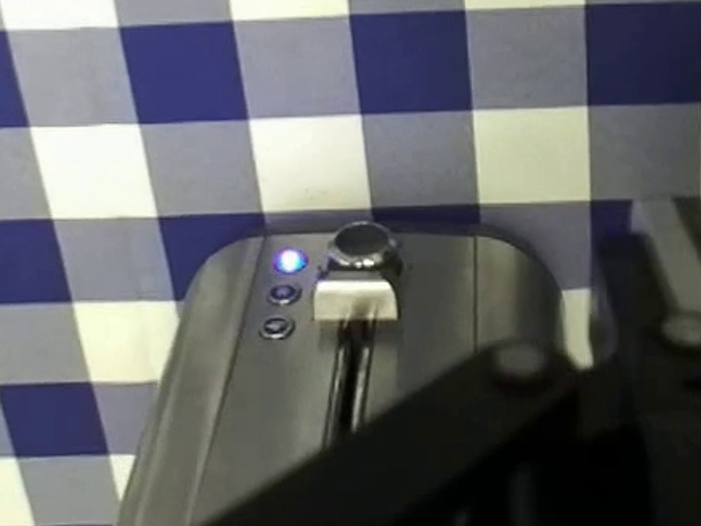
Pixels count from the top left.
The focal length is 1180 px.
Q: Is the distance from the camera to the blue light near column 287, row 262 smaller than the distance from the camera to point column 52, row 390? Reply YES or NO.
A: YES.
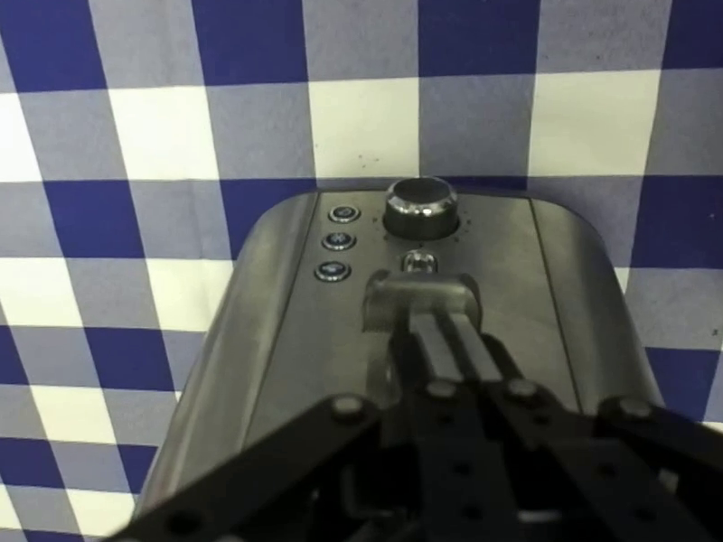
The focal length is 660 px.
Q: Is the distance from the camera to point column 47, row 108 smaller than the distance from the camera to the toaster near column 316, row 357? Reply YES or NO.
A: NO.
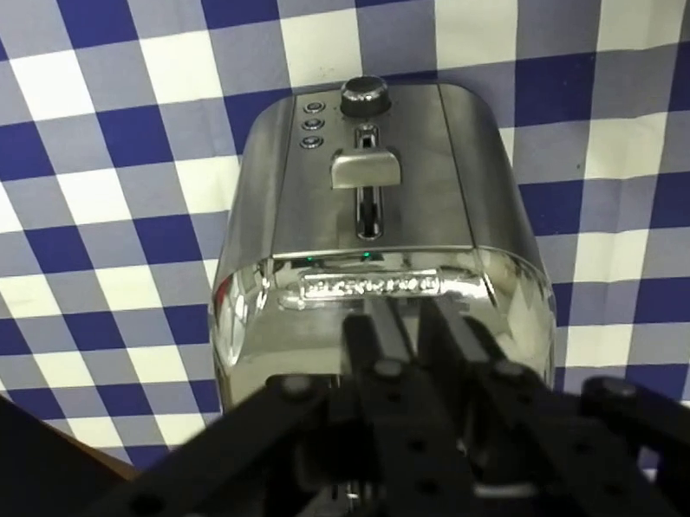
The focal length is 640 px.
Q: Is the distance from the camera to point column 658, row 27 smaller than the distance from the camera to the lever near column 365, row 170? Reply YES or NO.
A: NO.
